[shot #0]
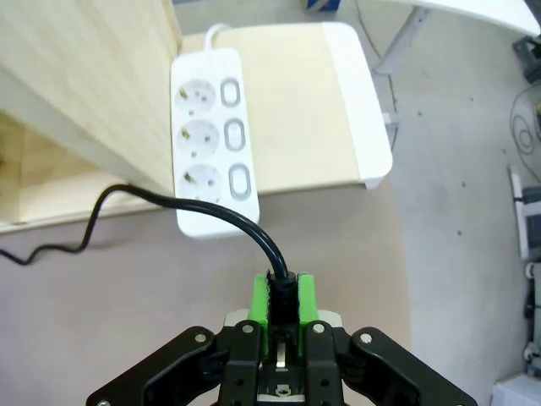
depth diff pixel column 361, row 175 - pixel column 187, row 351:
20.8 cm.
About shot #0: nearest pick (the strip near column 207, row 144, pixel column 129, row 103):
Pixel column 129, row 103.
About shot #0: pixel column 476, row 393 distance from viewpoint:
118.4 cm.
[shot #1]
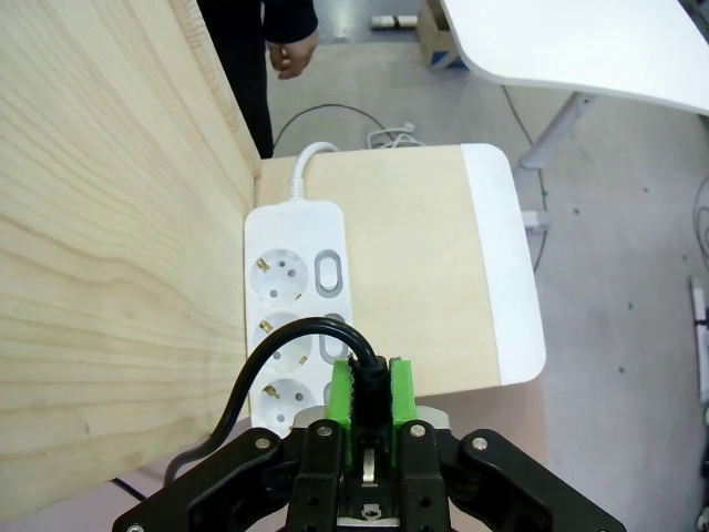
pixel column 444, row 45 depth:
134.0 cm.
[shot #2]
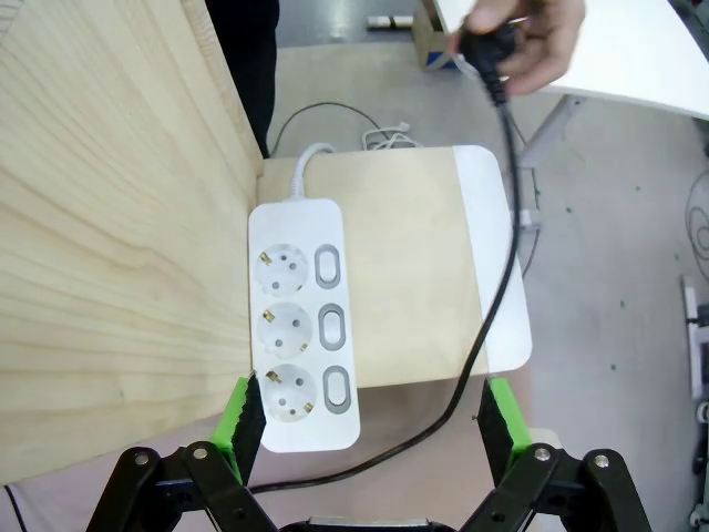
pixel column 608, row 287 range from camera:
130.0 cm.
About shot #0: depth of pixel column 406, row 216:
128.2 cm.
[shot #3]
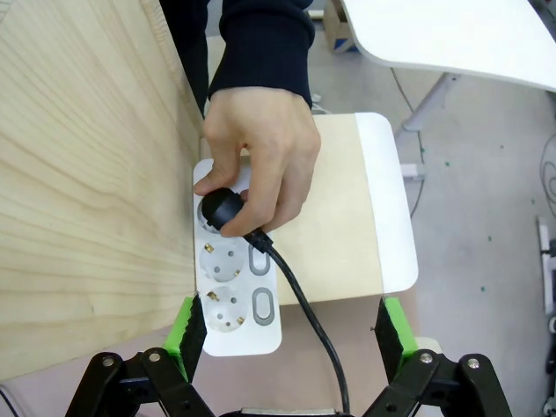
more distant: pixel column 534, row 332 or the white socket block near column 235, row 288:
Pixel column 534, row 332.
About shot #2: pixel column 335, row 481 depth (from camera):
32.7 cm.
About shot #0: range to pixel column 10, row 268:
31.4 cm.
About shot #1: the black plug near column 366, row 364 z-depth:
13.0 cm.
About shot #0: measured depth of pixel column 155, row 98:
21.7 cm.
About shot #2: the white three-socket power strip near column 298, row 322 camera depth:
27.3 cm.
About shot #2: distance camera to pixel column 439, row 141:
141.3 cm.
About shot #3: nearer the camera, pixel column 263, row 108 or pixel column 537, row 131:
Pixel column 263, row 108.
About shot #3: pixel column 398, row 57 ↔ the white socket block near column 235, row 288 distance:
42.6 cm.
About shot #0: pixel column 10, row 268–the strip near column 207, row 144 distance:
34.9 cm.
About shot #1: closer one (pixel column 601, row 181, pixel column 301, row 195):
Pixel column 301, row 195.
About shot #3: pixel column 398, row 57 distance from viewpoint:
44.4 cm.
